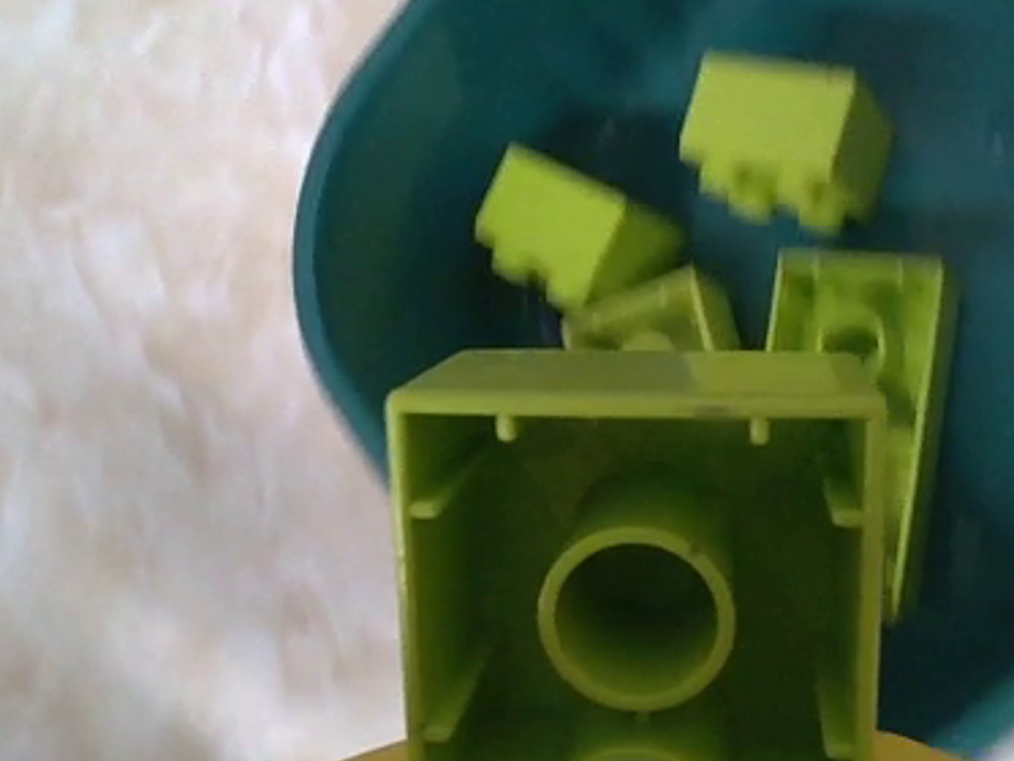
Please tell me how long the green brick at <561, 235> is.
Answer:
3.8 cm
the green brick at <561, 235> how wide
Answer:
2.4 cm
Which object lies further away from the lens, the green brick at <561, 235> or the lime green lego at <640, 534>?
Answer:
the green brick
